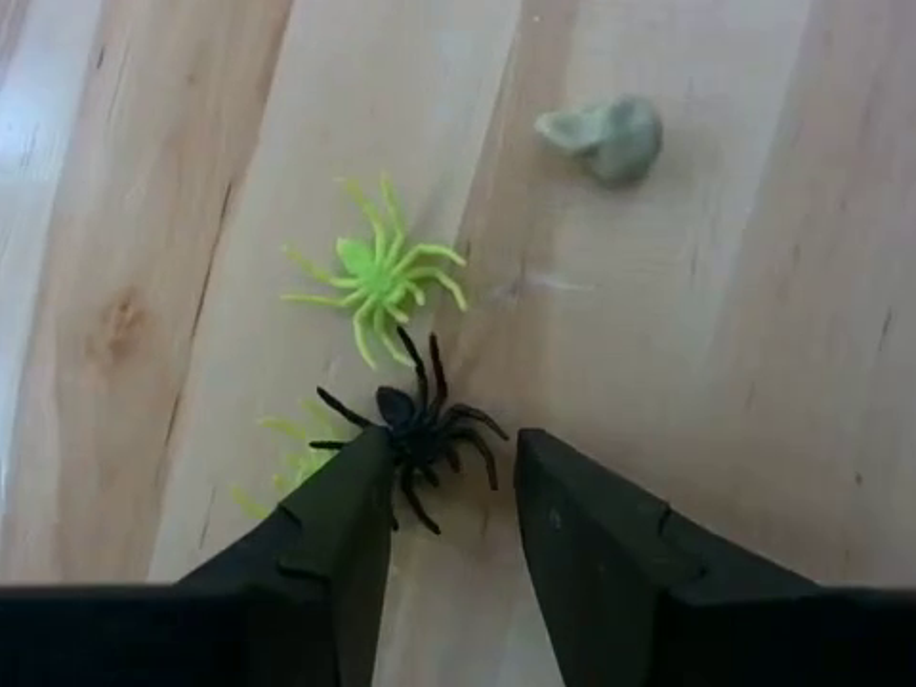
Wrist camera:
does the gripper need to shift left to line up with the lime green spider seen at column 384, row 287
Yes.
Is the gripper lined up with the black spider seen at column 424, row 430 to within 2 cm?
Yes.
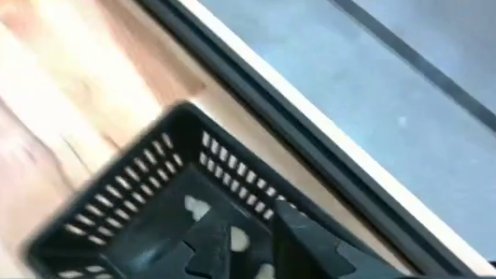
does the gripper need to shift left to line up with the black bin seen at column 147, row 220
Yes.
